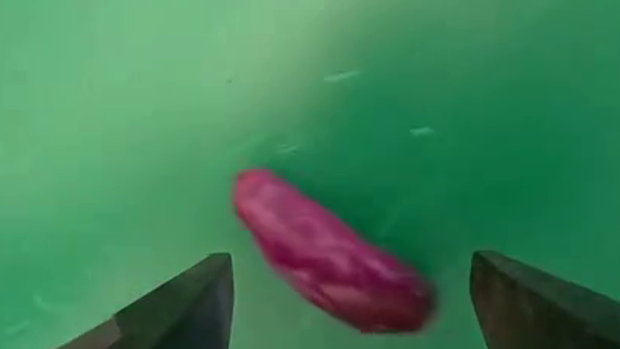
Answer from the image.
How far is the spot at x=490, y=228 from me, looking through this camera? Report lengths in centimeters. Answer: Estimated at 14.4 centimetres.
How far from the spot at x=74, y=228 is the spot at x=490, y=228? Report lengths in centimeters. Answer: Close to 12.7 centimetres.
distance camera the spot at x=52, y=271
Report lengths in centimeters. Answer: It's roughly 16.0 centimetres from the lens.
